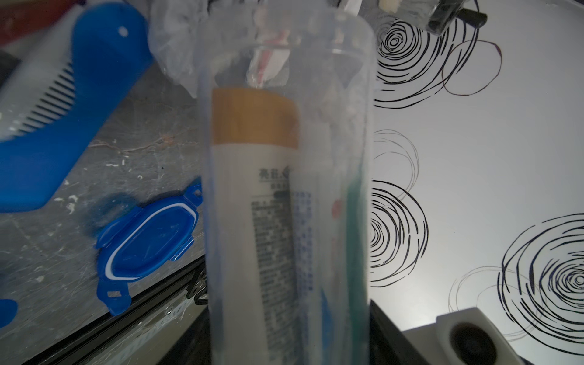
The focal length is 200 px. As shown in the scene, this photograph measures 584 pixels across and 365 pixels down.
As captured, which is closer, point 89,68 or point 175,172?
point 89,68

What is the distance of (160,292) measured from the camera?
263mm

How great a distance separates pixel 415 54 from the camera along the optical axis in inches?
20.78

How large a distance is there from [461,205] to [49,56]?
0.709 m

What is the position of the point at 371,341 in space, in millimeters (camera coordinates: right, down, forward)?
(29, 53, 73)

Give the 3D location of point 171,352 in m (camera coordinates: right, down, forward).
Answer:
(-0.038, 0.050, 0.065)

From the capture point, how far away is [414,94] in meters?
0.539

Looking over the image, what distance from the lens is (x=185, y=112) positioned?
141 millimetres

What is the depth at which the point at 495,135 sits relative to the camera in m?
0.493

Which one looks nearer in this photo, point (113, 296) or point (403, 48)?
point (113, 296)

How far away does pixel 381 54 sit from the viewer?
550 mm

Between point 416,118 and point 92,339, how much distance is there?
0.702 metres

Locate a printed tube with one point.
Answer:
(303,236)

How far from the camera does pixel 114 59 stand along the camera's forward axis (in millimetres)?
83

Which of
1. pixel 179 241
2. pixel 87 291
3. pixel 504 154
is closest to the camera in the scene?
pixel 87 291

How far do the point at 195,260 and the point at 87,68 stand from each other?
0.886 ft

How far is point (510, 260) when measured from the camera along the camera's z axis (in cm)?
51.1

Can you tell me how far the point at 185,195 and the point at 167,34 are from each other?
0.427 feet
